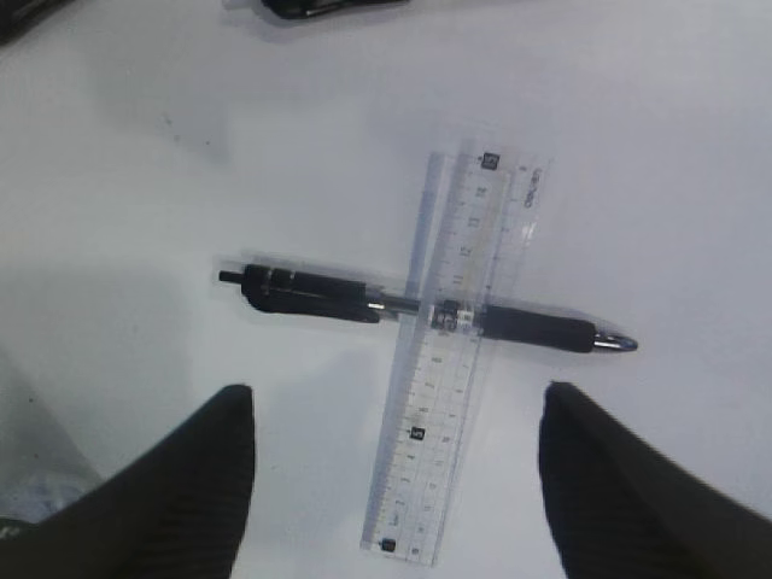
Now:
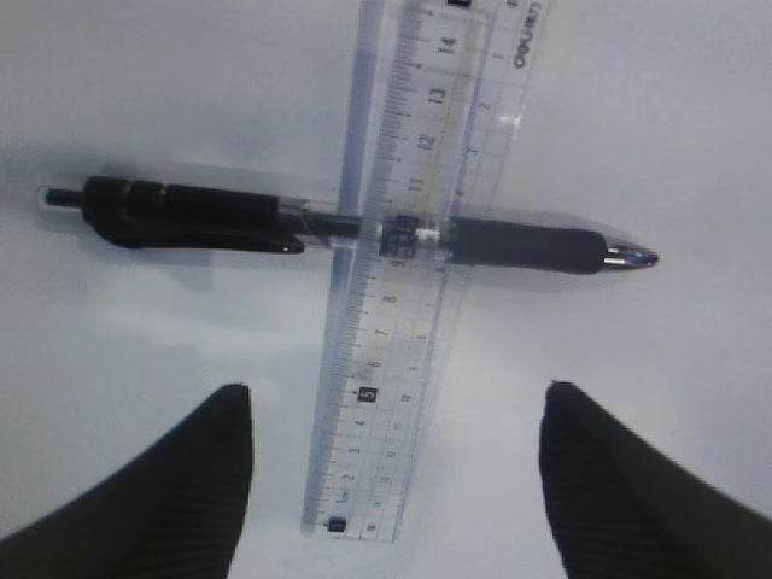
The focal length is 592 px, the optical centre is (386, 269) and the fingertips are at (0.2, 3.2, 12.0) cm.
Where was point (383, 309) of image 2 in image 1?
[432, 368]
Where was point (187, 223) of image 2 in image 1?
[306, 298]
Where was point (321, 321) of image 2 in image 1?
[387, 376]
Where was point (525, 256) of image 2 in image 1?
[535, 335]
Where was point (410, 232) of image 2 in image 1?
[453, 312]
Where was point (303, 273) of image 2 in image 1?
[377, 339]
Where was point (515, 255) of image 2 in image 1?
[528, 333]
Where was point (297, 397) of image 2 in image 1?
[365, 432]
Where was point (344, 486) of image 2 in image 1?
[396, 511]
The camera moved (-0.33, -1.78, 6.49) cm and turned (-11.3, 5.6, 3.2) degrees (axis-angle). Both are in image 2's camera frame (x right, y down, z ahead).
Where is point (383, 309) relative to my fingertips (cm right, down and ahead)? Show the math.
Match in image 1: (432, 368)
Lens distortion: small
With the camera's turn undone = (432, 368) rotated by (11.3, -5.6, -3.2) degrees = (376, 249)
Disparity in y = 249 - 309 = -60 px
Pixels from centre = 249 - 269 = -20 px
Depth = (focal length * move down - pixels from centre * move ahead) / disparity = (592 * (-1.78) - (-20) * 6.49) / (-60) = (-1053.76 - (-129.8)) / (-60) = -923.96 / (-60) = 15.4 cm
Right of the camera = (x - centre x) * depth / focal length = (383 - 386) * 15.4 / 592 = -0.1 cm
Down from the camera = (y - centre y) * depth / focal length = (309 - 269) * 15.4 / 592 = 1.0 cm
From the fingertips = (right, down, depth) - fingertips = (-0.1, 1.0, 15.4) - (0.2, 3.2, 12.0) = (-0.3, -2.2, 3.4) cm
Between the fingers? no
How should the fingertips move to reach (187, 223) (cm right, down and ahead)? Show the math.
Match in image 1: (306, 298)
Lens distortion: small
With the camera's turn undone = (306, 298) rotated by (11.3, -5.6, -3.2) degrees = (243, 186)
Disparity in x = 243 - 187 = 56 px
Pixels from centre = 243 - 386 = -143 px
Depth = (focal length * move right - pixels from centre * move ahead) / disparity = (592 * (-0.33) - (-143) * 6.49) / 56 = (-195.36 - (-928.07)) / 56 = 732.71 / 56 = 13.1 cm
Right of the camera = (x - centre x) * depth / focal length = (187 - 386) * 13.1 / 592 = -4.4 cm
Down from the camera = (y - centre y) * depth / focal length = (223 - 269) * 13.1 / 592 = -1.0 cm
From the fingertips = (right, down, depth) - fingertips = (-4.4, -1.0, 13.1) - (0.2, 3.2, 12.0) = (-4.6, -4.2, 1.1) cm
Between the fingers? no
